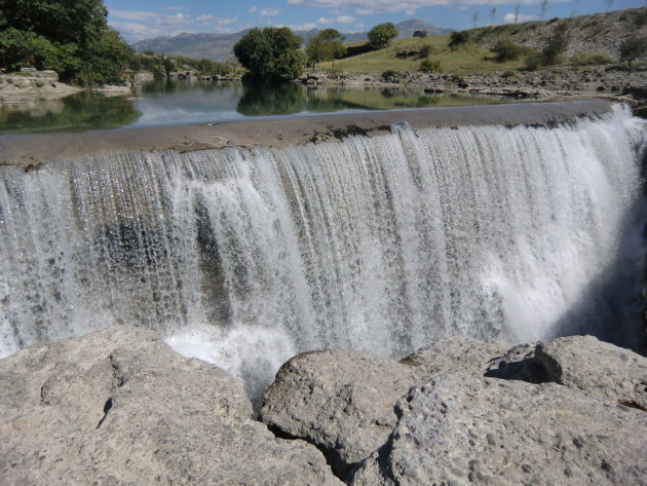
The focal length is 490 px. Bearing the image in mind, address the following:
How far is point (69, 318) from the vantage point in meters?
6.42

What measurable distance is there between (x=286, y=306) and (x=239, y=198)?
5.95 ft

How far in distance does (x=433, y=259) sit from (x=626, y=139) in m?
7.24

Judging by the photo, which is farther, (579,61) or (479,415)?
(579,61)

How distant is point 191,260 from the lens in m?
7.08

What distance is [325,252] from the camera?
7.97 meters

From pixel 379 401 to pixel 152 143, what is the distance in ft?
17.2

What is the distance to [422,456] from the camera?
2.38m

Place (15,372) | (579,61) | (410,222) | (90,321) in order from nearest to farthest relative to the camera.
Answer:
(15,372), (90,321), (410,222), (579,61)

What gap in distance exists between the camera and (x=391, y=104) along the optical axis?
21984 mm

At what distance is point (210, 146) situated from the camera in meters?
7.45

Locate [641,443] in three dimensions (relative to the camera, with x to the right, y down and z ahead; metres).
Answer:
(1.51, 0.95, 2.31)

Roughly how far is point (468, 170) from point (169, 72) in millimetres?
72628

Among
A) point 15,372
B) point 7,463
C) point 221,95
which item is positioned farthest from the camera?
point 221,95

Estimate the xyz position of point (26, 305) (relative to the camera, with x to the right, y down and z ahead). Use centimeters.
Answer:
(-376, 79, 616)

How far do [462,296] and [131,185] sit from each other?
20.0ft

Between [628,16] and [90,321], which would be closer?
[90,321]

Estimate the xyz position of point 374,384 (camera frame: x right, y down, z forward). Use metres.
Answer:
(0.43, 1.20, 4.12)

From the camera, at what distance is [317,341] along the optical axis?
25.5 feet

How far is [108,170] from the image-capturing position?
21.7 feet

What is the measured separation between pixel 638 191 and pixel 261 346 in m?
10.5

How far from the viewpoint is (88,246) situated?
6.45 m

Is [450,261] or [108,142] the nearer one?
[108,142]
